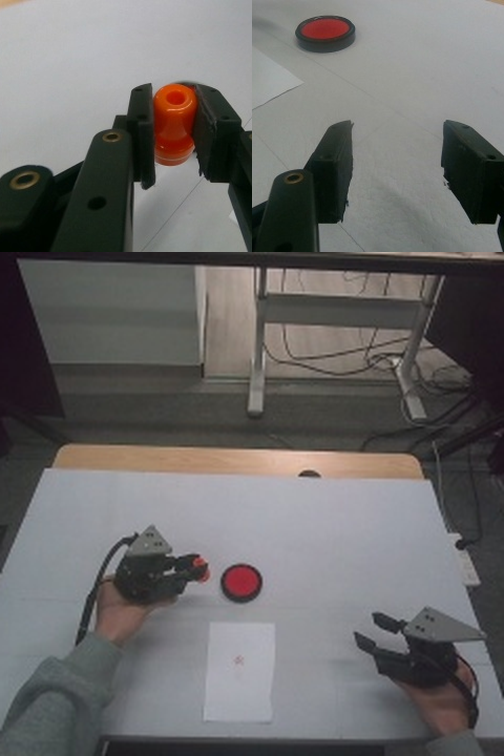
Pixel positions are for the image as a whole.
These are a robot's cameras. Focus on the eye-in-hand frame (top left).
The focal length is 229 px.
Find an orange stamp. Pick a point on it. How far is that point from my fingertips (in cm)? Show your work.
Where the fingertips would meet: at (167, 116), depth: about 10.8 cm
Orange stamp: at (174, 123), depth: about 10.4 cm
Forward = object depth - fingertip depth = 10.4 - 10.8 = -0.4 cm
Right of the fingertips: about 0.3 cm
Down from the fingertips: about 0.3 cm
Distance = sqrt(forward^2 + right^2 + down^2) = sqrt((-0.4)^2 + 0.3^2 + 0.3^2) = 0.6 cm
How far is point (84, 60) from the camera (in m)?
0.229
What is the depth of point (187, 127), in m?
0.108
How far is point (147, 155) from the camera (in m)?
0.084
